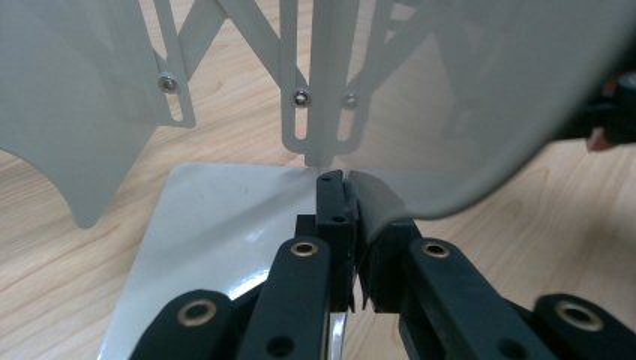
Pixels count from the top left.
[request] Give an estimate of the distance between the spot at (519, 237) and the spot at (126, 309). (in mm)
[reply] Around 197 millimetres, point to point.
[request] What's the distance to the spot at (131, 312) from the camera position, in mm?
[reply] The spot at (131, 312) sits about 131 millimetres away.
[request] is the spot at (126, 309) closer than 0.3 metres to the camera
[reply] yes
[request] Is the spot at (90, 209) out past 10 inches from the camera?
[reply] no
